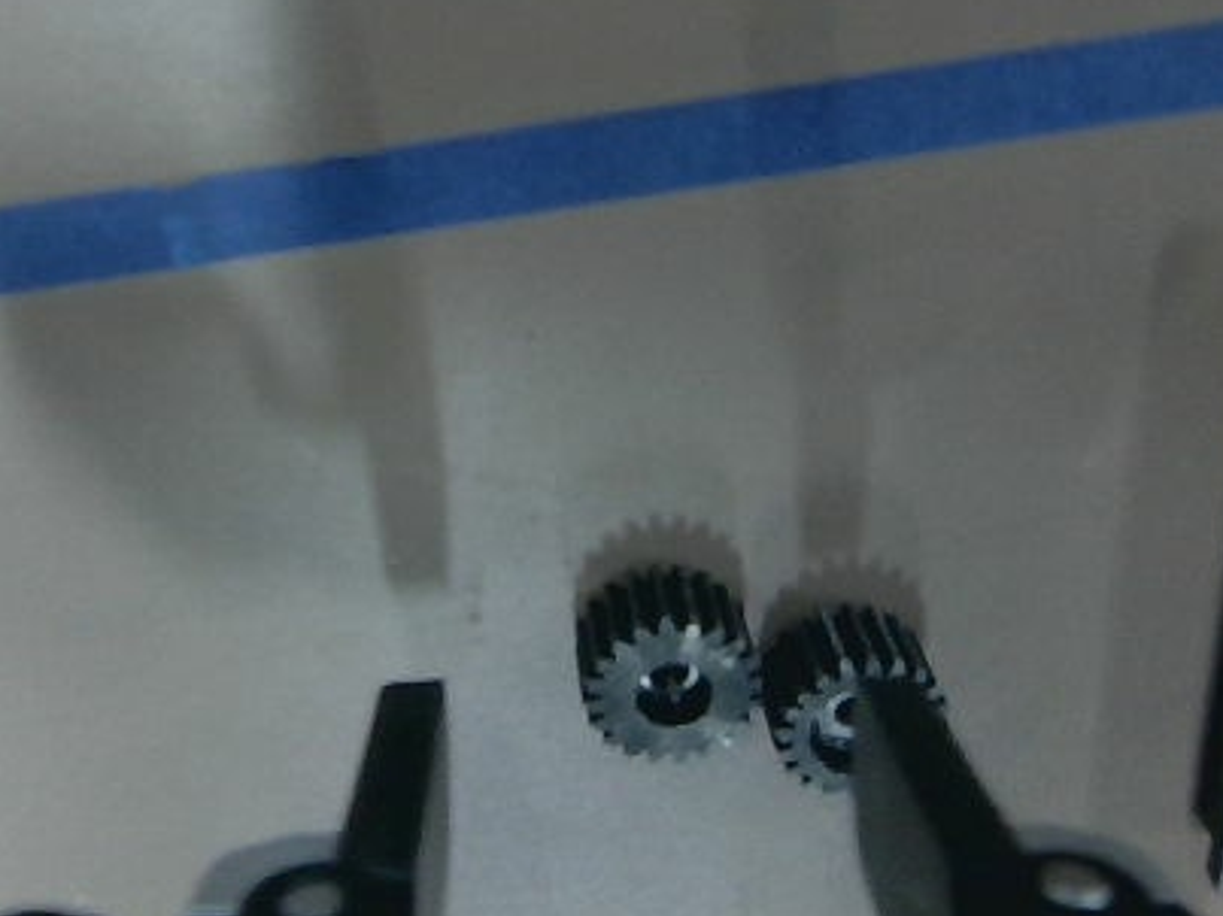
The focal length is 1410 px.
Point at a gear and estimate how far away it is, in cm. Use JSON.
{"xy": [669, 671], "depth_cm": 17.4}
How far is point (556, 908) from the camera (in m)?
0.193
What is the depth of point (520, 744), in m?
0.182
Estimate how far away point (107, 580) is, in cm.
16.9
